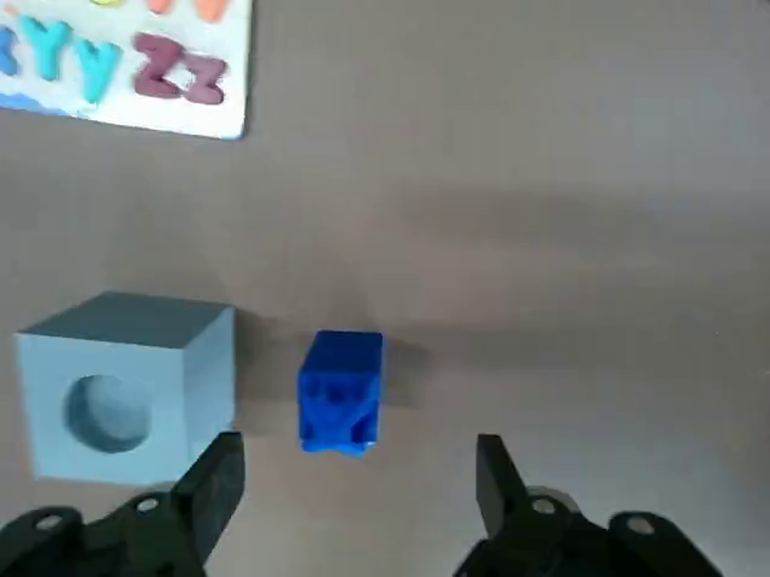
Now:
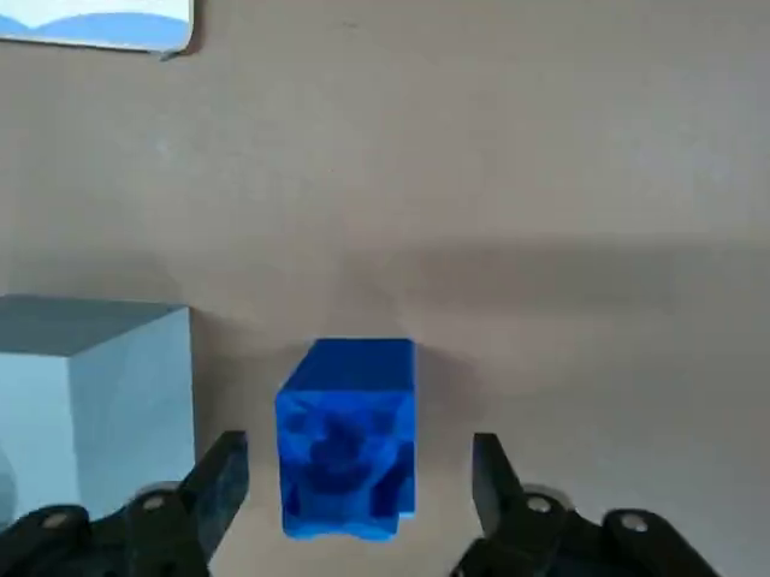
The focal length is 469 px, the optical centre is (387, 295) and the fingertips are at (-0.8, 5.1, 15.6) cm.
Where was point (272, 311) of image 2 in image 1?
[290, 310]
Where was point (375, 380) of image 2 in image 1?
[357, 364]
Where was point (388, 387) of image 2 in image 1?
[364, 369]
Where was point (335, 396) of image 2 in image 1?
[333, 374]
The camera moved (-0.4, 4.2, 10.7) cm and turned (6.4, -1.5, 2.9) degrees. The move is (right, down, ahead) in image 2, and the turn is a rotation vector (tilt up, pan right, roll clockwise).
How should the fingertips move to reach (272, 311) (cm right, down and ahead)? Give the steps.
Match in image 1: (290, 310)
Lens distortion: small
Without the rotation = (290, 310) rotated by (-6.4, 1.5, -2.9) degrees = (304, 367)
Shift in y = 367 - 311 = 56 px
Pixels from centre = 367 - 295 = 72 px
Depth = (focal length * move down - pixels from centre * move ahead) / shift = (469 * 4.2 - 72 * 10.7) / 56 = (1969.8 - 770.4) / 56 = 1199.4 / 56 = 21.4 cm
Right of the camera = (x - centre x) * depth / focal length = (272 - 387) * 21.4 / 469 = -5.2 cm
Down from the camera = (y - centre y) * depth / focal length = (311 - 295) * 21.4 / 469 = 0.7 cm
From the fingertips = (right, down, depth) - fingertips = (-5.2, 0.7, 21.4) - (-0.8, 5.1, 15.6) = (-4.4, -4.4, 5.8) cm
Would the fingertips close on that exact spot? no
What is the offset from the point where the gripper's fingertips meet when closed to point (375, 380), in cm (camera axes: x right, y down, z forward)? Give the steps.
Match in image 1: (357, 364)
Lens distortion: small
Without the rotation = (357, 364) rotated by (-6.4, 1.5, -2.9) degrees = (374, 420)
Shift in y = 420 - 380 = 40 px
Pixels from centre = 420 - 295 = 125 px
Depth = (focal length * move down - pixels from centre * move ahead) / shift = (469 * 4.2 - 125 * 10.7) / 40 = (1969.8 - 1337.5) / 40 = 632.3 / 40 = 15.8 cm
Right of the camera = (x - centre x) * depth / focal length = (375 - 387) * 15.8 / 469 = -0.4 cm
Down from the camera = (y - centre y) * depth / focal length = (380 - 295) * 15.8 / 469 = 2.9 cm
From the fingertips = (right, down, depth) - fingertips = (-0.4, 2.9, 15.8) - (-0.8, 5.1, 15.6) = (0.4, -2.2, 0.2) cm
Would the fingertips close on that exact spot? no
